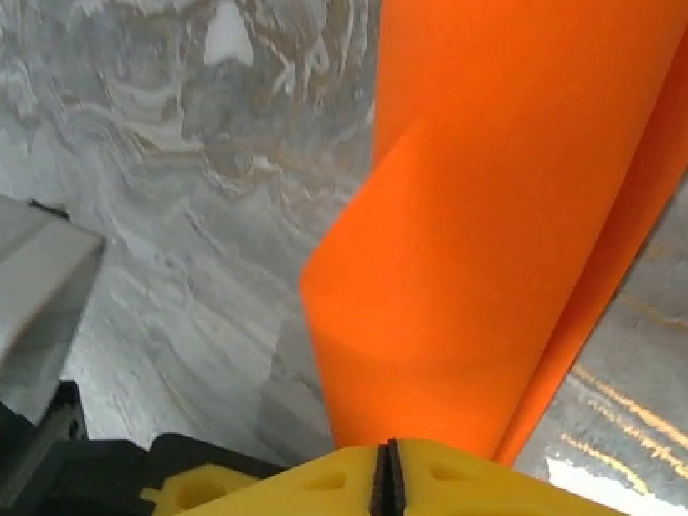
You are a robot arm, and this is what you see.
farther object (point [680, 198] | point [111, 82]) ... point [111, 82]
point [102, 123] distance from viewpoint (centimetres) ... 22.7
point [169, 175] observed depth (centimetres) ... 20.3
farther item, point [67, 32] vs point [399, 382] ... point [67, 32]
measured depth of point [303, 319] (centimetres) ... 16.8
